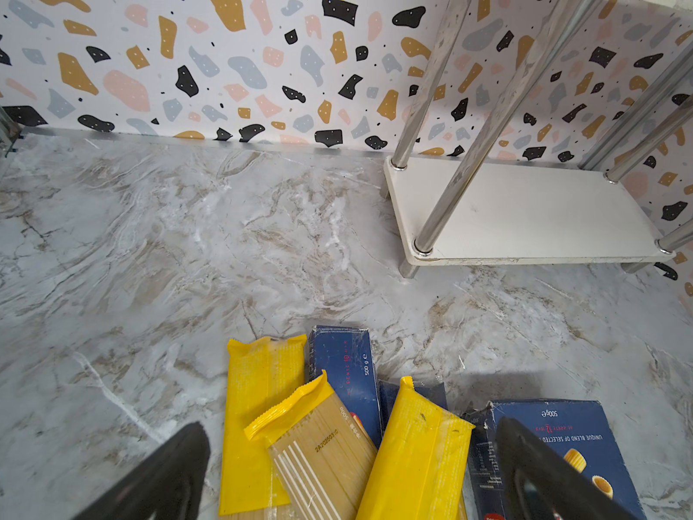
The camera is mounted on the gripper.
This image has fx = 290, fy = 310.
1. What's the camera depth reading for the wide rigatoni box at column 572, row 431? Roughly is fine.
Approximately 0.29 m
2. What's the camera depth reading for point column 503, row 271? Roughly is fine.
Approximately 0.48 m
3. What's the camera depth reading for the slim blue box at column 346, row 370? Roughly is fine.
Approximately 0.33 m
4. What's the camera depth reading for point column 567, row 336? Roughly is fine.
Approximately 0.44 m
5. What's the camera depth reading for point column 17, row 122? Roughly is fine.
Approximately 0.46 m
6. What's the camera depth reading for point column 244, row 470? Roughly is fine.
Approximately 0.27 m
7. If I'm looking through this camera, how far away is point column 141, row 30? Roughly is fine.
Approximately 0.40 m
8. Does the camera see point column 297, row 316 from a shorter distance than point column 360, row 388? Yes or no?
No
